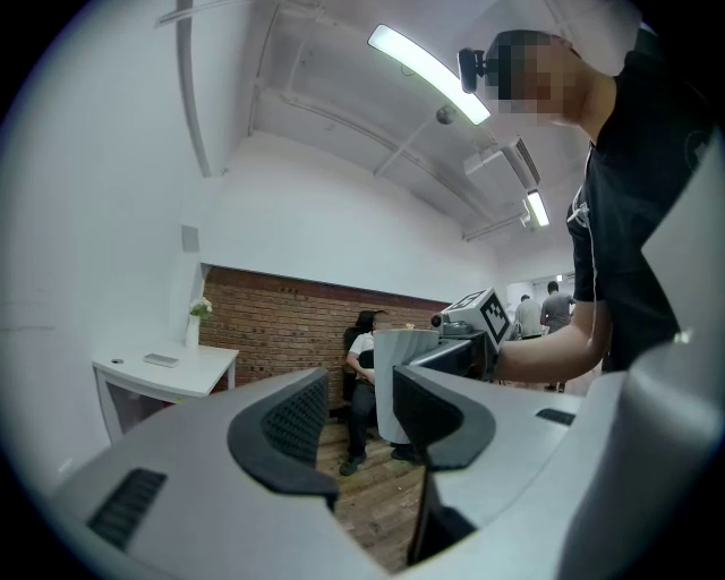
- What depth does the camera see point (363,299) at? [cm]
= 193.2
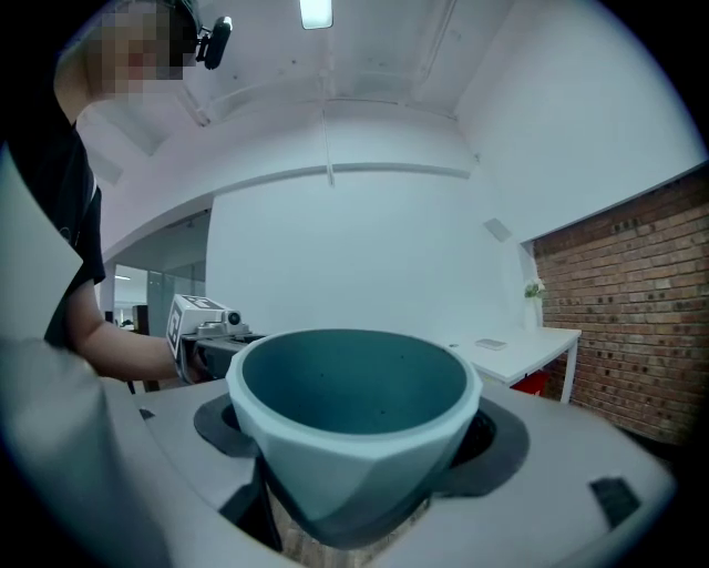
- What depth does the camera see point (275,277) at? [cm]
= 100.9
